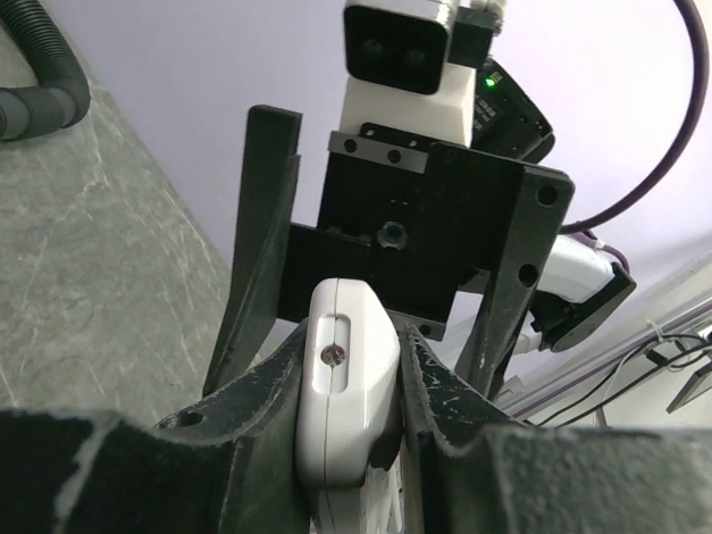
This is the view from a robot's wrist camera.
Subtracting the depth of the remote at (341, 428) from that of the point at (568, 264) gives 345 mm.
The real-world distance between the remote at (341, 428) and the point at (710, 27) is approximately 1047 mm.
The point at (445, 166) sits 207 mm from the camera.
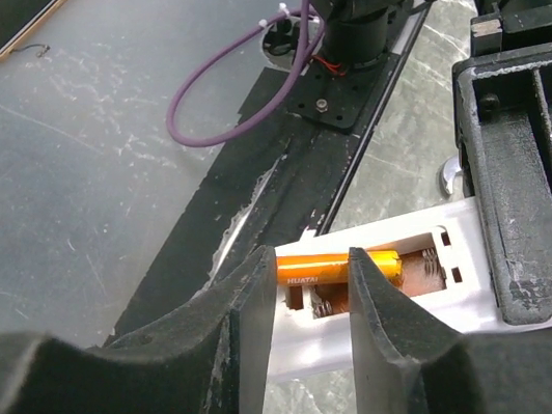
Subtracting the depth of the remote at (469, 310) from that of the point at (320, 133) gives 299 mm.
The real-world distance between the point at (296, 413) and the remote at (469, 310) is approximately 232 mm.
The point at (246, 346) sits 93 mm from the camera.
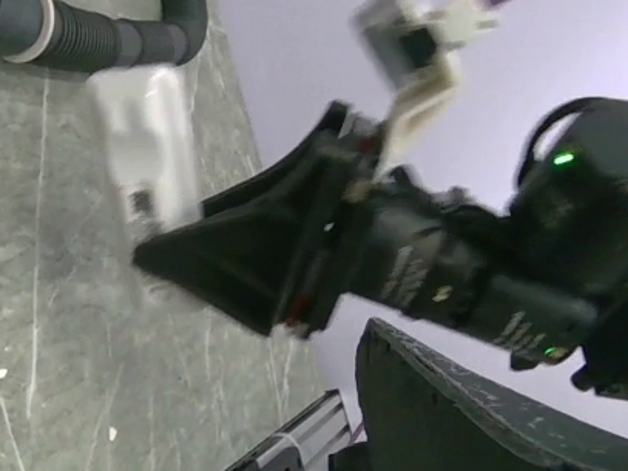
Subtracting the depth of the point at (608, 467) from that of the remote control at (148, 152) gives 236 mm.
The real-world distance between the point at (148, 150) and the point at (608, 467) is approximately 268 mm.
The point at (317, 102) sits 879 mm from the camera.
